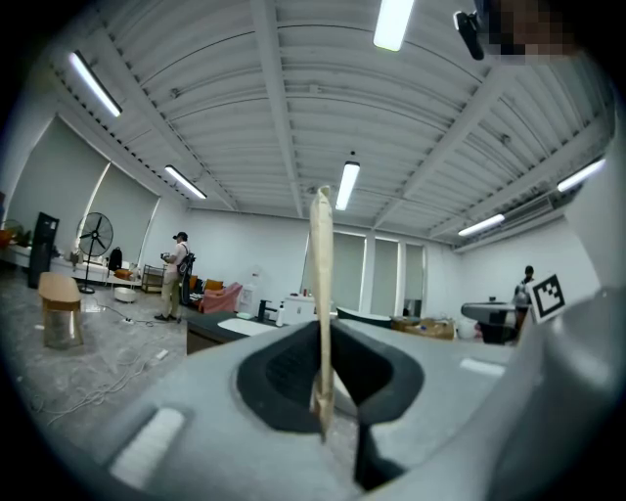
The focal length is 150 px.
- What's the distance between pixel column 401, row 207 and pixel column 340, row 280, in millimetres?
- About 2251 millimetres.
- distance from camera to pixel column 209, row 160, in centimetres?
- That's 210.7 centimetres.
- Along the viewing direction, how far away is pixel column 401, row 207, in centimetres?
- 296.5 centimetres, roughly.
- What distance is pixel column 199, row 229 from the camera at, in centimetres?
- The camera is 370.4 centimetres from pixel column 199, row 229.
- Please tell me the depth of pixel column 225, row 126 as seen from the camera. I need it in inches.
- 57.9 inches from the camera.
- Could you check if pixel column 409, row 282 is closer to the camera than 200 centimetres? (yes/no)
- No.
